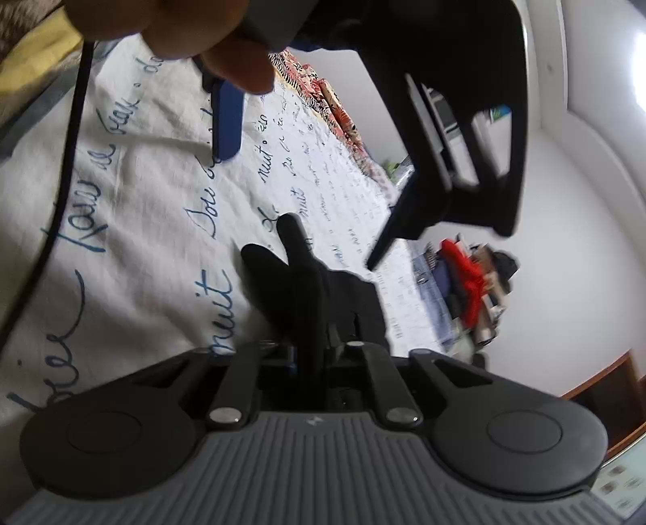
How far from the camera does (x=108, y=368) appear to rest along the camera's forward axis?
0.073m

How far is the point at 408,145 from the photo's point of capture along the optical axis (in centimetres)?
10.2

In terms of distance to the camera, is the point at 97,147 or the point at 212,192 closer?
the point at 97,147

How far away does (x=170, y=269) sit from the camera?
114mm

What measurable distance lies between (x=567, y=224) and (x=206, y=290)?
10.869 feet

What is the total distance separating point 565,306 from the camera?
79.14 inches

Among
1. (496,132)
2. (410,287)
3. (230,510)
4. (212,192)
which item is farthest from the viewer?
(496,132)

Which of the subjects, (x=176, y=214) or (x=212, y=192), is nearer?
(x=176, y=214)

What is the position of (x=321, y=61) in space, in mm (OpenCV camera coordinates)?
(26, -1671, 2115)

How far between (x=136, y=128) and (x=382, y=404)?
0.528ft

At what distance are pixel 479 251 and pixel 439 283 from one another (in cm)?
66.0

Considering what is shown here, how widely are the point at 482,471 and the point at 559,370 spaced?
2.881 m

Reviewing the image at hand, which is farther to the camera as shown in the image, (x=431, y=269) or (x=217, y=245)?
(x=431, y=269)

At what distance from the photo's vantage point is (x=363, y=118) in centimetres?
255.1

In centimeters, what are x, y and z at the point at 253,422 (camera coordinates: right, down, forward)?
(-1.4, 3.3, 5.5)

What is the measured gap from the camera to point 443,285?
6.838 ft

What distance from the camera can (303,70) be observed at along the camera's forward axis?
4.049 feet

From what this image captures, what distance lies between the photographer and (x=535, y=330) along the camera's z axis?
210.1 cm

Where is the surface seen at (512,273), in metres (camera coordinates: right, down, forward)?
(1.631, 0.099, 2.159)

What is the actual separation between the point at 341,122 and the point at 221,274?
142.8cm

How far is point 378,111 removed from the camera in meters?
2.533

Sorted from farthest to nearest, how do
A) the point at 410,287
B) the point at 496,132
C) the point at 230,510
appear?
the point at 496,132 → the point at 410,287 → the point at 230,510

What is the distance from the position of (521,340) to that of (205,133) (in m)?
2.814
